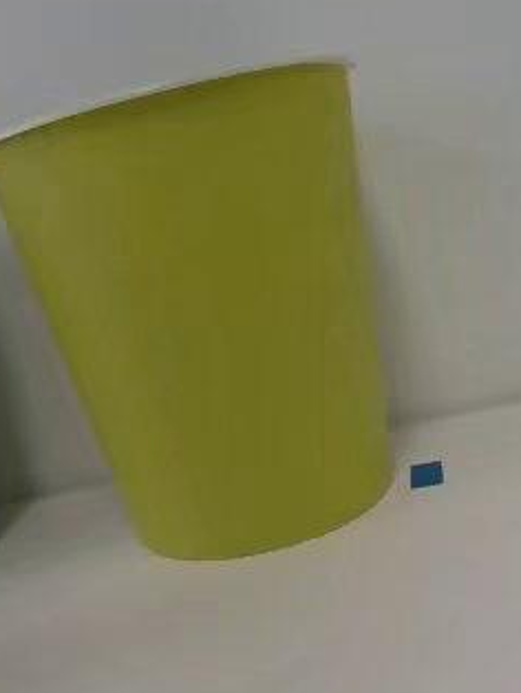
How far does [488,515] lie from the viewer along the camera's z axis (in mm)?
429

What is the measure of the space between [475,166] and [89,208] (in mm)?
270

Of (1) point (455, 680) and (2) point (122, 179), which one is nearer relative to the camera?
(1) point (455, 680)

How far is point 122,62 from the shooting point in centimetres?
57.0

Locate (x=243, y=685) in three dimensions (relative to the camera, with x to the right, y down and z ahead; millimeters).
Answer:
(-7, 133, 328)

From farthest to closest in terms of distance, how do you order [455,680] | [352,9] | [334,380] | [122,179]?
[352,9], [334,380], [122,179], [455,680]

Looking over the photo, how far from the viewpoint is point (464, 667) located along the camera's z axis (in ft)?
0.999

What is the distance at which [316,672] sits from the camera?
325 mm

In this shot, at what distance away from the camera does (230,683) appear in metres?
0.332

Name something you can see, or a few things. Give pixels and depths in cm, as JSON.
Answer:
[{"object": "light green bin", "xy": [215, 336], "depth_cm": 42.3}]

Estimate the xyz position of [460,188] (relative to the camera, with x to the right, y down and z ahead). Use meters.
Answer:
(0.128, -0.099, 0.569)

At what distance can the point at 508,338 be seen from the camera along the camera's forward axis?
1.936 feet

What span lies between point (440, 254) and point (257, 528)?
236mm

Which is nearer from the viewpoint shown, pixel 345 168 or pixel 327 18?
pixel 345 168

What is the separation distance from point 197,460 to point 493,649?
0.609 ft

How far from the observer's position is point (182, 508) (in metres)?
0.455

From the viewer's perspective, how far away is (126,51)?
1.866 feet

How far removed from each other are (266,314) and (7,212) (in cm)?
13.9
